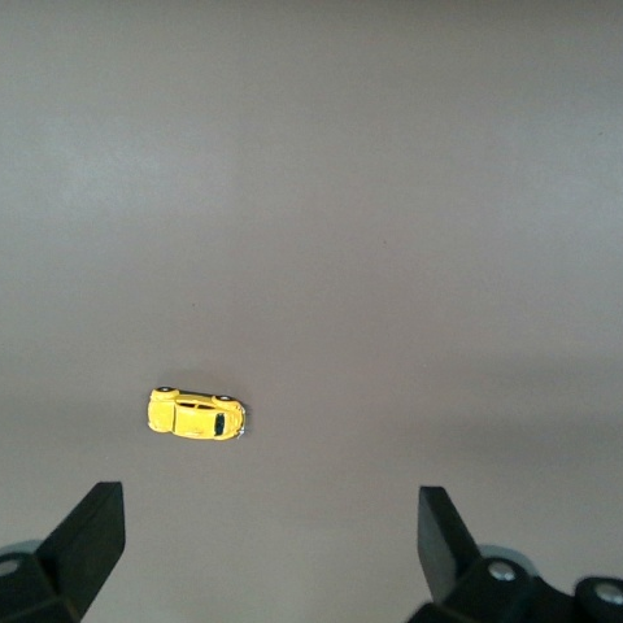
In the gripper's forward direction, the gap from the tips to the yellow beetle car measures 36.2 cm.
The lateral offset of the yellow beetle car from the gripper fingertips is 10.7 cm left.
